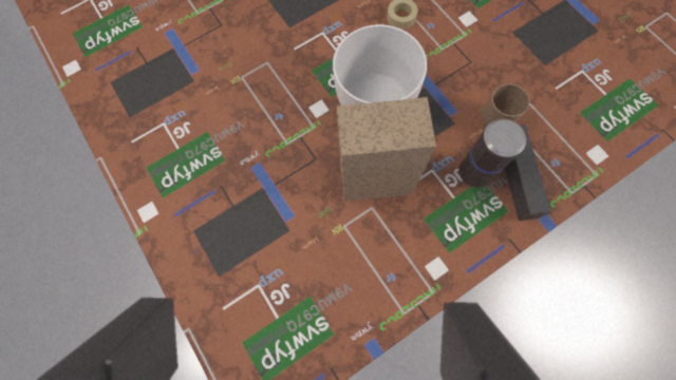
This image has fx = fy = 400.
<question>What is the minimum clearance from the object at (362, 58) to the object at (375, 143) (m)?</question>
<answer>0.039 metres</answer>
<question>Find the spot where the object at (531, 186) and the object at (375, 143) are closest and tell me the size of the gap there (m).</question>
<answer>0.150 metres</answer>
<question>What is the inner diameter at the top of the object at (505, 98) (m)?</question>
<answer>0.053 metres</answer>
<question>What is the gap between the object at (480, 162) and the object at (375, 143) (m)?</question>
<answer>0.078 metres</answer>
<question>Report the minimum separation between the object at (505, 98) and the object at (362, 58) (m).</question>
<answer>0.107 metres</answer>
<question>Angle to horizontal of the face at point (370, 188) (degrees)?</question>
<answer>90 degrees</answer>
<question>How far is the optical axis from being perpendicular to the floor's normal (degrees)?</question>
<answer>72 degrees</answer>
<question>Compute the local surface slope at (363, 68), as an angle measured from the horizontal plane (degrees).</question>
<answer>76 degrees</answer>
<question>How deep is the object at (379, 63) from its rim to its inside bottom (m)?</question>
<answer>0.104 metres</answer>
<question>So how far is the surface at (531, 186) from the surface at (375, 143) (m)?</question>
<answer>0.275 metres</answer>
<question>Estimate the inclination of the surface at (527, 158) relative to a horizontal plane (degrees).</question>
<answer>0 degrees</answer>
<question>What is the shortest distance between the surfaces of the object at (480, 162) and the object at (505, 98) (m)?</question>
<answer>0.046 metres</answer>
